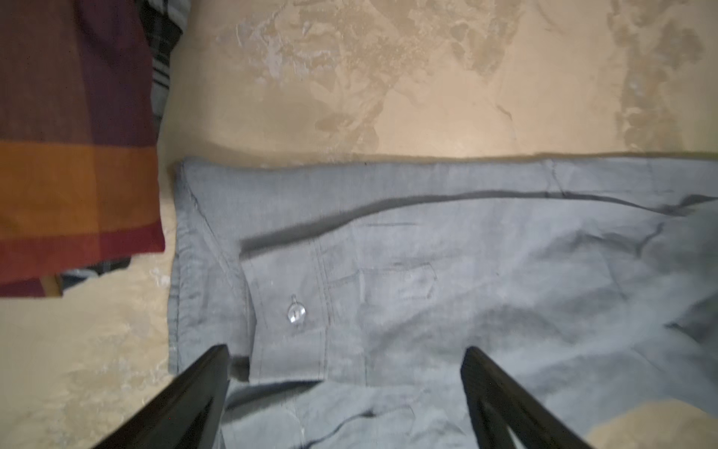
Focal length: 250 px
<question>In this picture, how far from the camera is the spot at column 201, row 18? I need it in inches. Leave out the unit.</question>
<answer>6.3</answer>
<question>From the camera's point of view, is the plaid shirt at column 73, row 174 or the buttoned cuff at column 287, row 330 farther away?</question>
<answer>buttoned cuff</answer>
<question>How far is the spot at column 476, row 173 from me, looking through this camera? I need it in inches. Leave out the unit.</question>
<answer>8.3</answer>
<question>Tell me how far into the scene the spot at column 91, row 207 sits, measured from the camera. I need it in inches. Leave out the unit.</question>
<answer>4.2</answer>
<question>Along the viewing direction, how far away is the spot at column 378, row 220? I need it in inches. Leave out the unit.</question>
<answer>7.7</answer>
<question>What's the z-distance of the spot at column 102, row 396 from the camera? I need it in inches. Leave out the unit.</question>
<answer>6.9</answer>
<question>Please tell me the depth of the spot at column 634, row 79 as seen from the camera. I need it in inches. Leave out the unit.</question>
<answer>9.2</answer>
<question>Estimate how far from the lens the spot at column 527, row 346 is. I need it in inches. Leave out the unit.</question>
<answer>8.3</answer>
